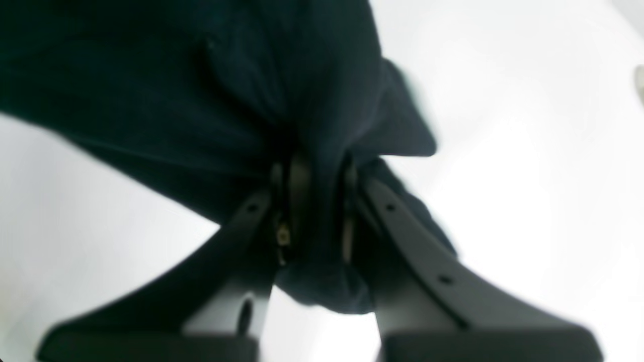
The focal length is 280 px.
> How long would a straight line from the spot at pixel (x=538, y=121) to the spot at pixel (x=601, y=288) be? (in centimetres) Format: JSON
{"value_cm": 22.6}
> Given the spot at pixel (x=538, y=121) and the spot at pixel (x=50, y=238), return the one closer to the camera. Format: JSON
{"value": "spot at pixel (x=50, y=238)"}
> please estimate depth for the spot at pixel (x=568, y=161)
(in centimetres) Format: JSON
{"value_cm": 33.8}
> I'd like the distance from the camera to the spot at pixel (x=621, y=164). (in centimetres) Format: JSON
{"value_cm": 34.9}
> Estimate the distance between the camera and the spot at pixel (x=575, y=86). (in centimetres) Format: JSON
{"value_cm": 34.4}
